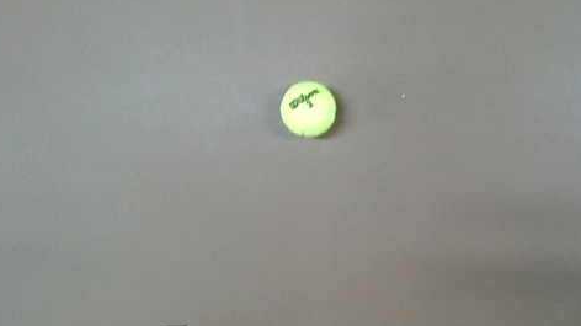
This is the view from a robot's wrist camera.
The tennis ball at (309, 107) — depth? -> About 57.3 centimeters
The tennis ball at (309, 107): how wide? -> About 6.6 centimeters
